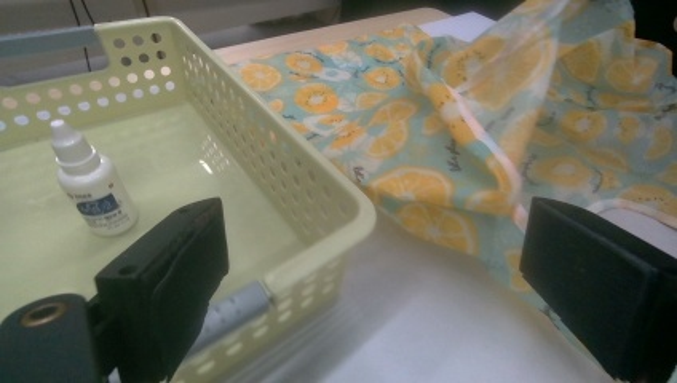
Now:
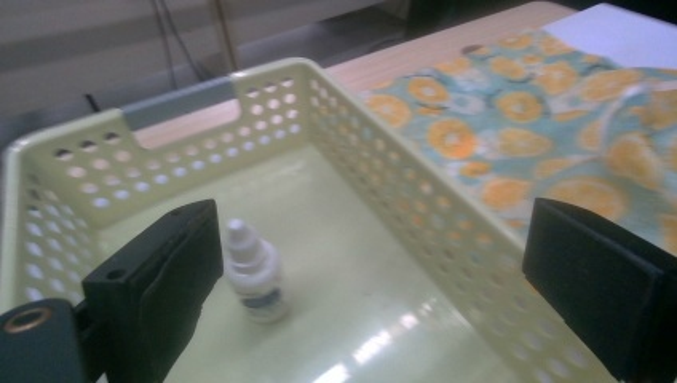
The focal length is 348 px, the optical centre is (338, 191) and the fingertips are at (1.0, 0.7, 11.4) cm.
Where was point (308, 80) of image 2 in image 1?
[177, 39]
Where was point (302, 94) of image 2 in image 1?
[173, 53]
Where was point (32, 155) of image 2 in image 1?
out of view
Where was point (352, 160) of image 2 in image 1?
[219, 116]
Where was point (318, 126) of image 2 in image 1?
[190, 84]
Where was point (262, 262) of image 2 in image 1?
[93, 165]
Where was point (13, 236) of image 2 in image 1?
out of view
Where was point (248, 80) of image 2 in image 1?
[113, 31]
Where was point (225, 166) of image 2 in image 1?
[97, 115]
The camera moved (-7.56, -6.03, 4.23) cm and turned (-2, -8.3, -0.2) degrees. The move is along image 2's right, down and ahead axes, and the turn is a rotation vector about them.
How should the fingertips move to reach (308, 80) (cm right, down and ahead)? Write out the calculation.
Match in image 1: (177, 39)
Lens distortion: small
Corrected for the turn = (177, 39) rotated by (2, 8.3, 0.2) degrees = (233, 33)
Parallax in x = 233 − 308 = -75 px
Pixels from centre = 233 − 338 = -105 px
Depth = (focal length × move right − pixels from centre × move ahead) / parallax = (348 × (-7.56) − (-105) × 4.23) / (-75) = (-2630.88 − (-444.15)) / (-75) = -2186.73 / (-75) = 29.2 cm
Right of the camera = (x − centre x) × depth / focal length = (308 − 338) × 29.2 / 348 = -2.5 cm
Down from the camera = (y − centre y) × depth / focal length = (80 − 191) × 29.2 / 348 = -9.3 cm
Offset = (right, down, depth) − fingertips = (-2.5, -9.3, 29.2) − (1.0, 0.7, 11.4) = (-3.5, -10.0, 17.8) cm
Between the fingers? no
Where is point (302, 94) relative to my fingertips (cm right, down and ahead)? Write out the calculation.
Match in image 1: (173, 53)
Lens distortion: small
Corrected for the turn = (173, 53) rotated by (2, 8.3, 0.2) degrees = (230, 46)
Parallax in x = 230 − 302 = -72 px
Pixels from centre = 230 − 338 = -108 px
Depth = (focal length × move right − pixels from centre × move ahead) / parallax = (348 × (-7.56) − (-108) × 4.23) / (-72) = (-2630.88 − (-456.84)) / (-72) = -2174.04 / (-72) = 30.2 cm
Right of the camera = (x − centre x) × depth / focal length = (302 − 338) × 30.2 / 348 = -3.1 cm
Down from the camera = (y − centre y) × depth / focal length = (94 − 191) × 30.2 / 348 = -8.4 cm
Offset = (right, down, depth) − fingertips = (-3.1, -8.4, 30.2) − (1.0, 0.7, 11.4) = (-4.1, -9.1, 18.8) cm
Between the fingers? no
